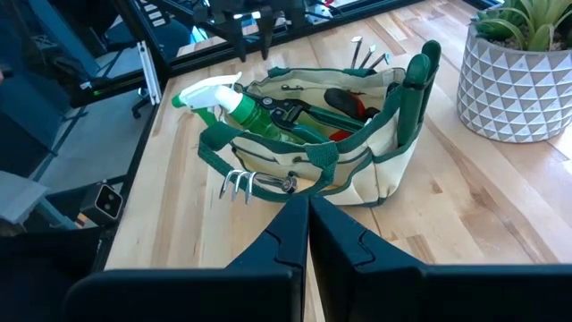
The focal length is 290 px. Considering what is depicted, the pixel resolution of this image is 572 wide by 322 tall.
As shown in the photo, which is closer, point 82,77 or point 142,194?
point 142,194

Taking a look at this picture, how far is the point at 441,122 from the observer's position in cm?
41.3

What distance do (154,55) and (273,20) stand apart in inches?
14.82

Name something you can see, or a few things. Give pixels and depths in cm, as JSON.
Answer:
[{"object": "tan bag", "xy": [303, 153], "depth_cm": 26.6}, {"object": "rake fork", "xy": [253, 177], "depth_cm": 28.0}]

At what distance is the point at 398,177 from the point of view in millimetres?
300

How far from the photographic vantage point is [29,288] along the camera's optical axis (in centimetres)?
56.2

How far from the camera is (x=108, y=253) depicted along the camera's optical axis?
40.5cm

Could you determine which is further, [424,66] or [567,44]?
[567,44]

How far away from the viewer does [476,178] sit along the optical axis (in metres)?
0.341

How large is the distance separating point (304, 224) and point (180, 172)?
44.4cm

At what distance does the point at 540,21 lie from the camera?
27.2cm

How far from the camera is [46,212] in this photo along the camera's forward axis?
705 mm

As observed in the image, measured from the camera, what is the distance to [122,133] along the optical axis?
2.295 metres

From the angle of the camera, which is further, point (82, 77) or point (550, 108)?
point (82, 77)

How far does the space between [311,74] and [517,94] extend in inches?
8.80

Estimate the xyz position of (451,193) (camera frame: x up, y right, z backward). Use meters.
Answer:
(-0.039, 0.196, -0.336)

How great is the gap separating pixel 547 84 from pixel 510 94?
3.0 centimetres

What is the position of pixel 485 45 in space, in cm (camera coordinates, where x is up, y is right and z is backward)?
(12.4, 21.7, -30.8)
